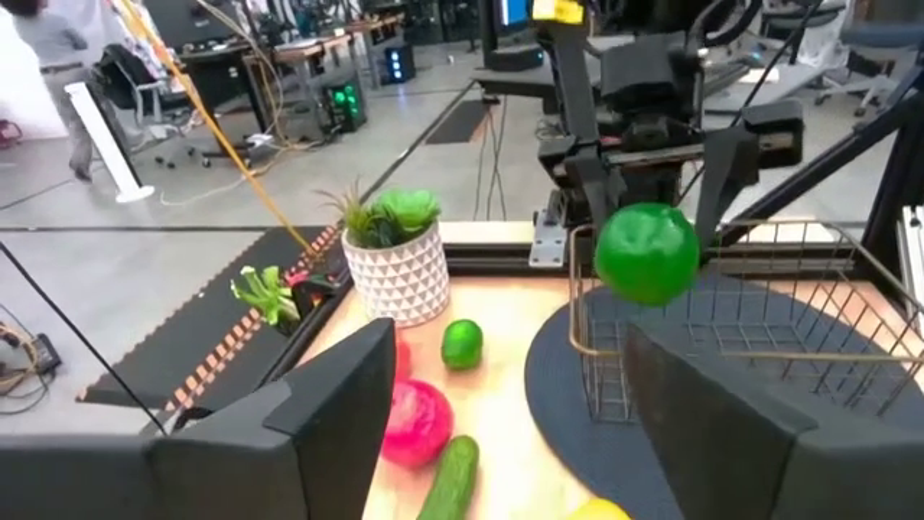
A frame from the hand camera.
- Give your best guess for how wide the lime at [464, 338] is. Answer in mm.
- 45 mm
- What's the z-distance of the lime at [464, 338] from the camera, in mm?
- 542 mm
